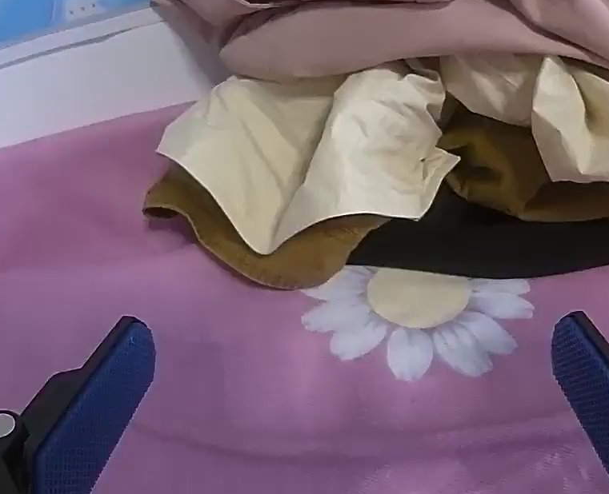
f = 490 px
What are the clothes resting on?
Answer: A pinkish-purple fabric cover with a flower print
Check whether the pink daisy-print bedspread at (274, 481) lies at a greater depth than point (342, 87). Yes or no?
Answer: No
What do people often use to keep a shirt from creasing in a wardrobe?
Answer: A clothes hanger
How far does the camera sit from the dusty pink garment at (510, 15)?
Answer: 218 mm
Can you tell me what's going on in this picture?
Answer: A two-fingered gripper is facing a loose pile of cream, brown, black and dusty pink fabric on a flower-printed cover.
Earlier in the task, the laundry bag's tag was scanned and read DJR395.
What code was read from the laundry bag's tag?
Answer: The laundry bag's tag read DJR395.
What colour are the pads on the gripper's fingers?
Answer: Dark blue
